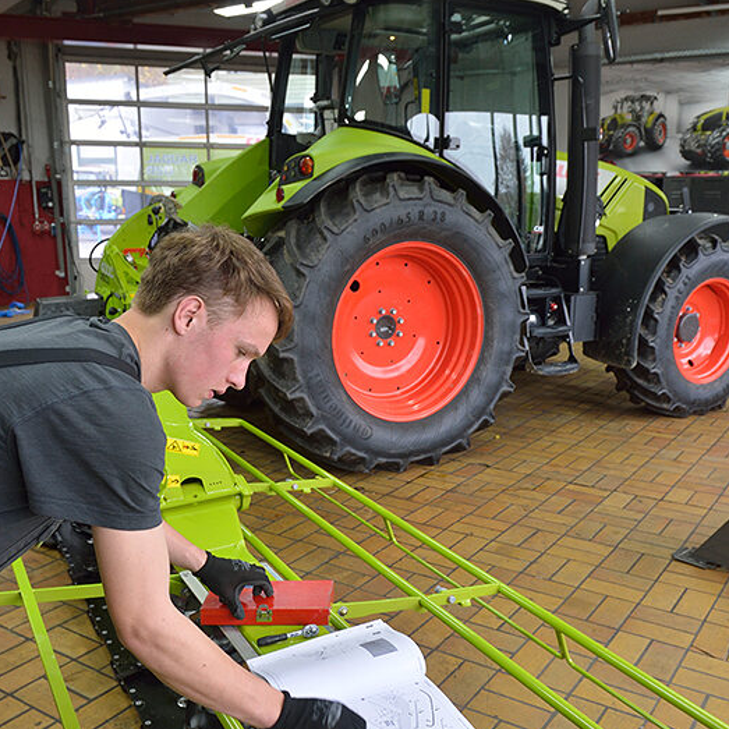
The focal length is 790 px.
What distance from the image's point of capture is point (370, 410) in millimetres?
3936

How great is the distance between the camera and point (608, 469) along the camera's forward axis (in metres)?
4.12

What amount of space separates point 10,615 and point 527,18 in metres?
3.90

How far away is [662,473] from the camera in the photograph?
160 inches

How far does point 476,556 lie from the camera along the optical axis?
10.2 ft

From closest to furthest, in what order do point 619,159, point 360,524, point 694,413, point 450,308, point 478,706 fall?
point 478,706 < point 360,524 < point 450,308 < point 694,413 < point 619,159

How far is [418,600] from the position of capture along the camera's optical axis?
205 cm

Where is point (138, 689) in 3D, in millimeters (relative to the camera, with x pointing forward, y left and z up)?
(2196, 633, -911)

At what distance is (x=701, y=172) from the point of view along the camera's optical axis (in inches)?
370

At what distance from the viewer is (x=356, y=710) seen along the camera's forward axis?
171 centimetres

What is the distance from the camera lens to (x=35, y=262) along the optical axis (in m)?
10.5

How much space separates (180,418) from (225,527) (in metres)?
0.50

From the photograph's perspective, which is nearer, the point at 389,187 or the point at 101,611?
the point at 101,611

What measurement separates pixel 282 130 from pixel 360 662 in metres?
3.88

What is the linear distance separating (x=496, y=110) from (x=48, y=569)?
10.6 feet

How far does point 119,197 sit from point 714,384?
867 centimetres

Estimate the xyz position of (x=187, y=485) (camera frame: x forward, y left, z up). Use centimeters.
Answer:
(268, 60, -41)

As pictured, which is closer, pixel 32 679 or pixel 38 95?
pixel 32 679

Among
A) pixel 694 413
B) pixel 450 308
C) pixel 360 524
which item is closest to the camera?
pixel 360 524

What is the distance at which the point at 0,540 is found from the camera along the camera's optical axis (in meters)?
1.36

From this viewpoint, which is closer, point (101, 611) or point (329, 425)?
point (101, 611)

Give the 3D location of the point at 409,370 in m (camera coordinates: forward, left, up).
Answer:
(4.22, -0.24, -0.03)

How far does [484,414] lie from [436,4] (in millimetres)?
2128
